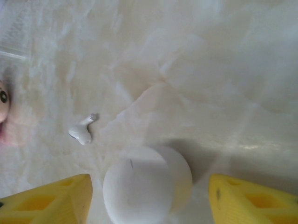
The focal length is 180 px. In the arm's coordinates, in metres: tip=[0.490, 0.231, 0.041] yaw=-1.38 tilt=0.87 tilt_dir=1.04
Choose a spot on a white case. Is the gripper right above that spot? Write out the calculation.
White case: pixel (147, 184)
Where the gripper would land: (150, 183)
Gap right in the picture ≈ 0.000 m
Gap up in the picture ≈ 0.000 m
Picture right, in the arm's axes = (cos(yaw), sin(yaw)) = (cos(-1.38), sin(-1.38)) = (0.190, -0.982)
Picture up, in the arm's axes = (-sin(yaw), cos(yaw)) = (0.982, 0.190)
Move = gap right * picture right + gap up * picture up = 0.000 * (0.190, -0.982) + 0.000 * (0.982, 0.190) = (0.000, 0.000) m
New position = tip + move = (0.490, 0.231) + (0.000, 0.000) = (0.490, 0.231) m
Distance to move = sqrt(0.000^2 + 0.000^2) = 0.000 m
Lined up (within 0.02 m)? 0.000 < 0.02, so yes
